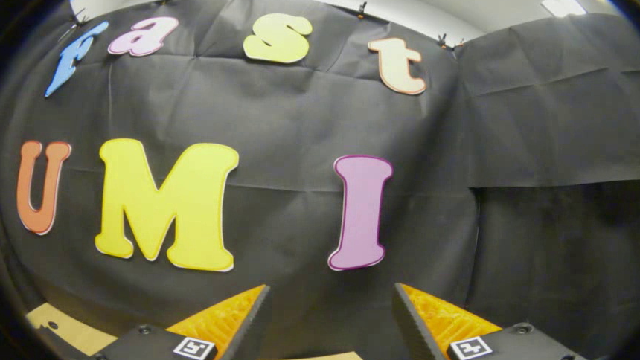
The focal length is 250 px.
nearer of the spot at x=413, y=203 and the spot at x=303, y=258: The spot at x=303, y=258.
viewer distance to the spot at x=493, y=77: 74 cm.
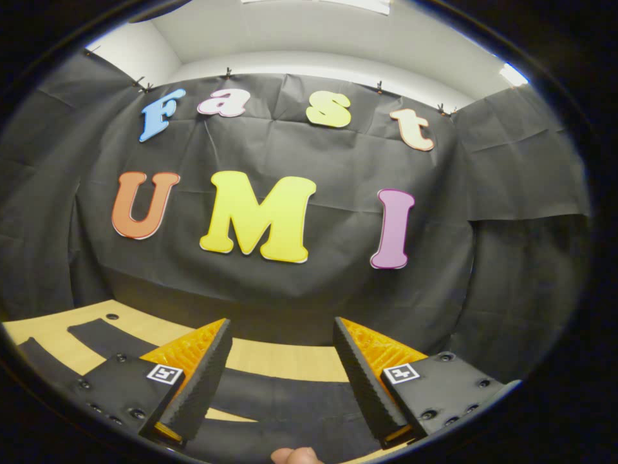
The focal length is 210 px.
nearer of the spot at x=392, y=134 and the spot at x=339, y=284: The spot at x=339, y=284.
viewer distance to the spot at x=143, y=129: 81 cm.
